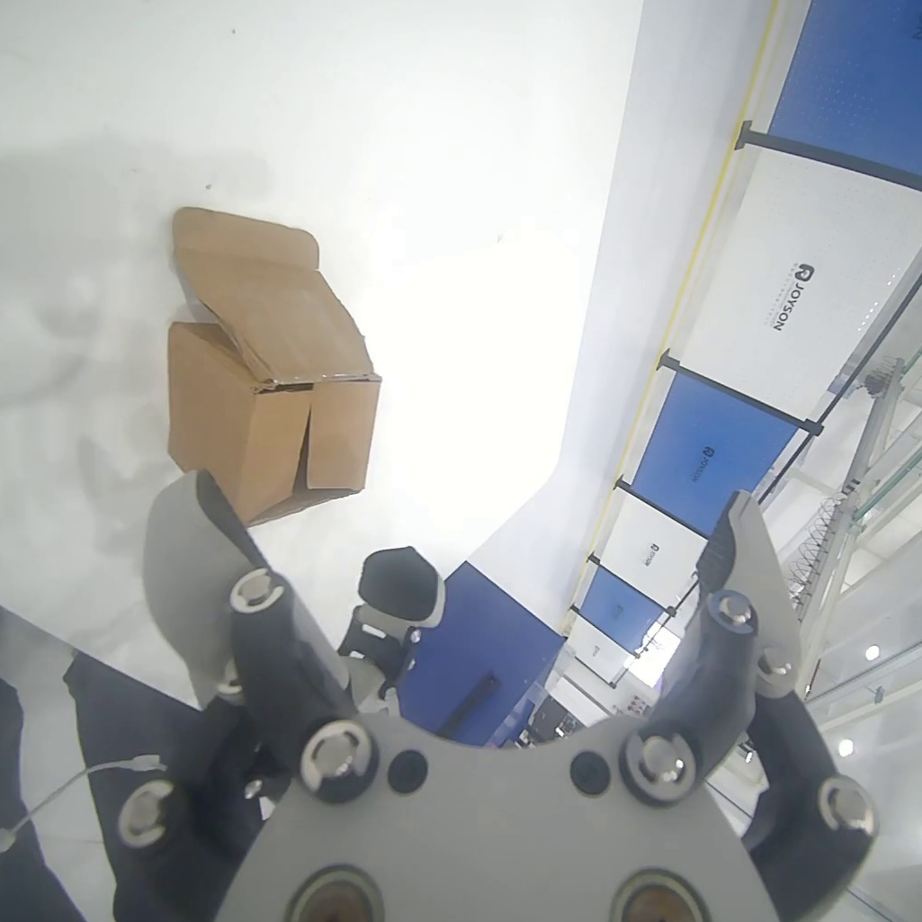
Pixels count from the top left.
Q1. What gripper opening do I need for the cardboard?
a: 5.5 cm
b: 10.7 cm
A1. b

Q2. How long is the cardboard from one end to the other?
a: 9.8 cm
b: 16.3 cm
c: 27.1 cm
A2. b

